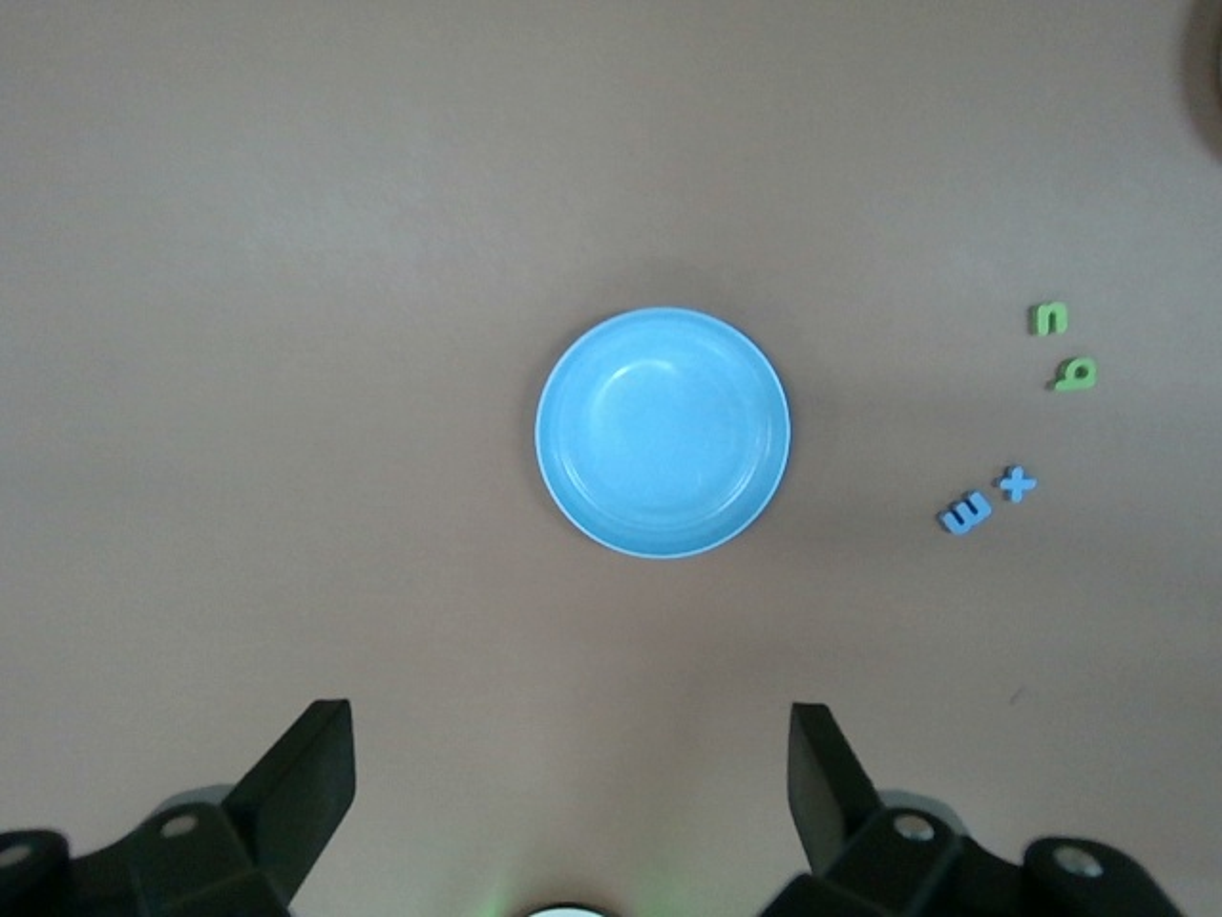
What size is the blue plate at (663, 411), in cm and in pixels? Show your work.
Real size: about 19.8 cm
Edge pixels: (537, 432), (789, 432)
Apparent size = 789 - 537 = 252 px
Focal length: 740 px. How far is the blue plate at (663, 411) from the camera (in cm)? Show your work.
Depth = focal length * real size / apparent size = 740 * 19.8 / 252 = 58.1 cm
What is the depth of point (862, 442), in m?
0.608
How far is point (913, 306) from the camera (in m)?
0.585
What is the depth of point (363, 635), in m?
0.647
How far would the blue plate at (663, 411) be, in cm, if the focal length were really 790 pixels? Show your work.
Depth = focal length * real size / apparent size = 790 * 19.8 / 252 = 62.1 cm
